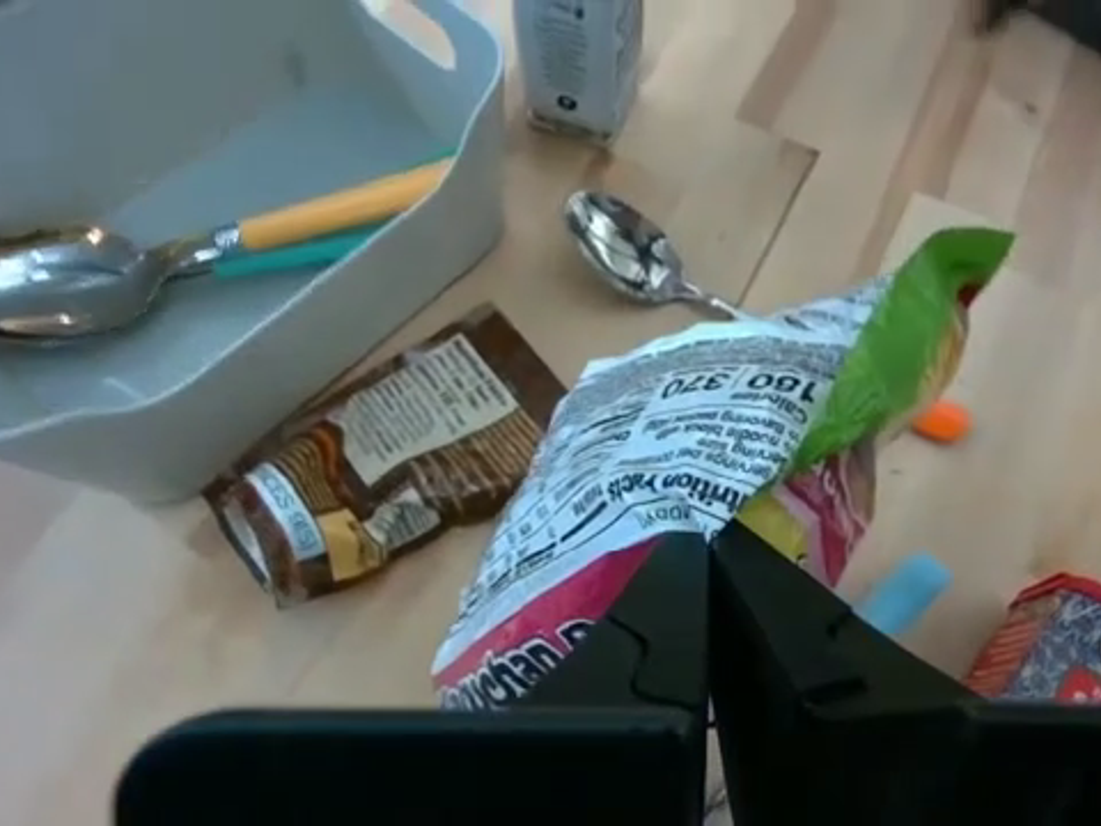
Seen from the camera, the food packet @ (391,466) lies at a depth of 249 mm.
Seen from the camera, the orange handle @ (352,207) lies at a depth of 272 mm.
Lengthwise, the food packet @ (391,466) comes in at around 120 mm.
